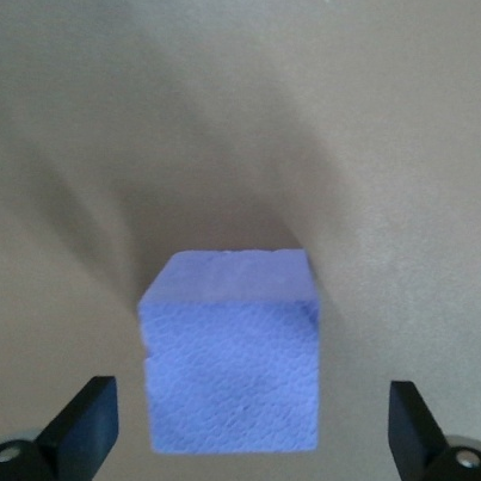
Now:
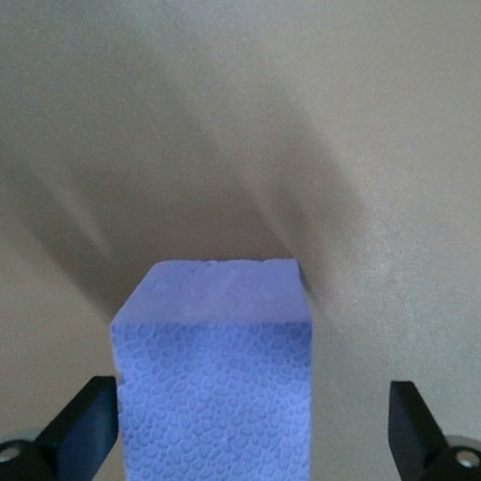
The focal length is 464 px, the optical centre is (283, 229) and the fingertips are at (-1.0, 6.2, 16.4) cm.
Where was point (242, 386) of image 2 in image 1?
[256, 359]
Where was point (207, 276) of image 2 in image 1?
[223, 263]
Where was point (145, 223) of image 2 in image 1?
[164, 216]
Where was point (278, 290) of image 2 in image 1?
[289, 275]
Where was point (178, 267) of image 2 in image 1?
[196, 256]
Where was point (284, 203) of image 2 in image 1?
[293, 198]
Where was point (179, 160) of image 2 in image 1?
[196, 158]
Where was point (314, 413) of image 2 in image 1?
[321, 391]
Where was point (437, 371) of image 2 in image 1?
[436, 355]
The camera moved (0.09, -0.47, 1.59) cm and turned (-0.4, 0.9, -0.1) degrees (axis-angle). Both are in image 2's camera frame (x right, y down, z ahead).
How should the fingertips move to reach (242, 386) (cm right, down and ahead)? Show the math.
In image 1: (256, 359)
Lens distortion: small
Without the rotation = (256, 359) rotated by (0.4, -0.9, 0.1) degrees = (249, 356)
Disparity in y = 356 − 386 = -30 px
Pixels from centre = 356 − 229 = 127 px
Depth = (focal length × move down − pixels from centre × move ahead) ÷ disparity = (464 × (-0.47) − 127 × 1.59) ÷ (-30) = (-218.08 − 201.93) ÷ (-30) = -420.01 ÷ (-30) = 14.0 cm
Right of the camera = (x − centre x) × depth ÷ focal length = (242 − 283) × 14.0 ÷ 464 = -1.2 cm
Down from the camera = (y − centre y) × depth ÷ focal length = (386 − 229) × 14.0 ÷ 464 = 4.7 cm
Offset = (right, down, depth) − fingertips = (-1.2, 4.7, 14.0) − (-1.0, 6.2, 16.4) = (-0.2, -1.5, -2.4) cm
Between the fingers? maybe
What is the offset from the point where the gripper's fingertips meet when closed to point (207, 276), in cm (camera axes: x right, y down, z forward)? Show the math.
In image 1: (223, 263)
Lens distortion: small
Without the rotation = (223, 263) rotated by (0.4, -0.9, 0.1) degrees = (216, 260)
Disparity in y = 260 − 276 = -16 px
Pixels from centre = 260 − 229 = 31 px
Depth = (focal length × move down − pixels from centre × move ahead) ÷ disparity = (464 × (-0.47) − 31 × 1.59) ÷ (-16) = (-218.08 − 49.29) ÷ (-16) = -267.37 ÷ (-16) = 16.7 cm
Right of the camera = (x − centre x) × depth ÷ focal length = (207 − 283) × 16.7 ÷ 464 = -2.7 cm
Down from the camera = (y − centre y) × depth ÷ focal length = (276 − 229) × 16.7 ÷ 464 = 1.7 cm
Offset = (right, down, depth) − fingertips = (-2.7, 1.7, 16.7) − (-1.0, 6.2, 16.4) = (-1.7, -4.5, 0.3) cm
Between the fingers? no
